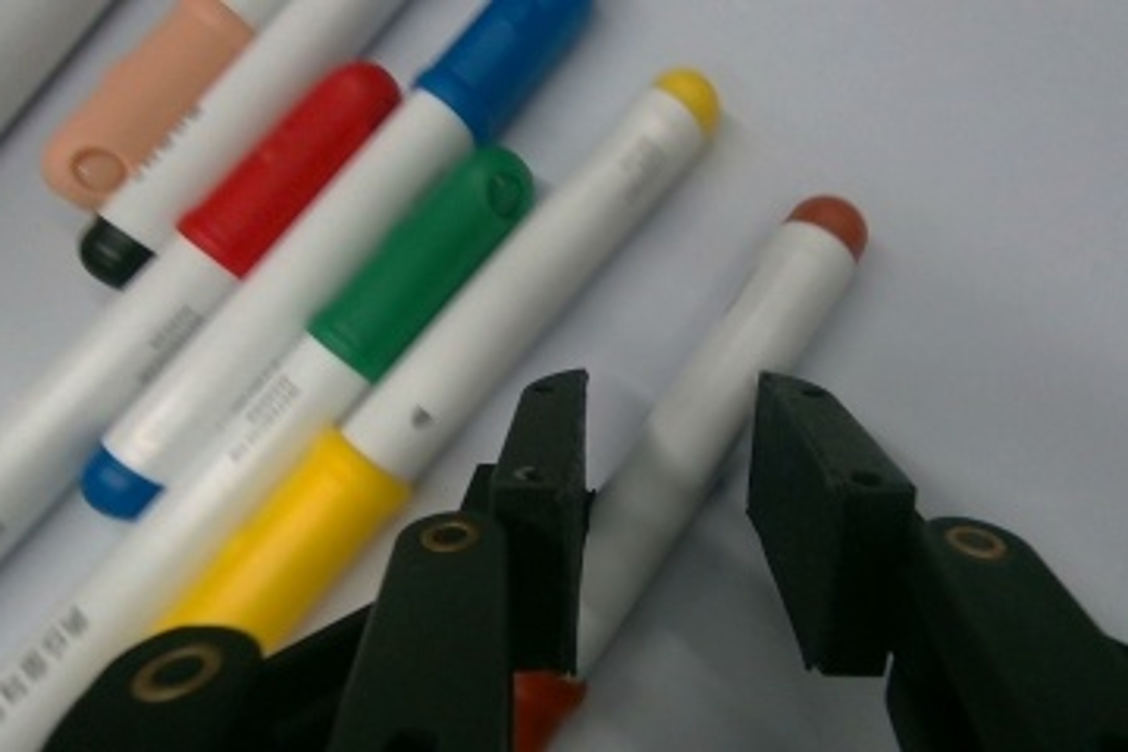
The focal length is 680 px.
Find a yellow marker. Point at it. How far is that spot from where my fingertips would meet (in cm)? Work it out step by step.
Where the fingertips would meet: pixel (658, 416), depth ≈ 11.2 cm
Yellow marker: pixel (521, 343), depth ≈ 11.6 cm
Ahead = object depth − fingertip depth = 11.6 − 11.2 = 0.4 cm
Right of the fingertips ≈ -2.3 cm
Down from the fingertips ≈ -1.2 cm
Straight-line distance = √(ahead² + right² + down²) = √(0.4² + (-2.3)² + (-1.2)²) = 2.6 cm
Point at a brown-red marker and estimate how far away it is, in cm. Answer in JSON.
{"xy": [725, 390], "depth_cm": 11.3}
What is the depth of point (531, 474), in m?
0.072
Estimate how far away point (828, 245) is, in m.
0.118
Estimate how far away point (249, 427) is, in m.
0.110
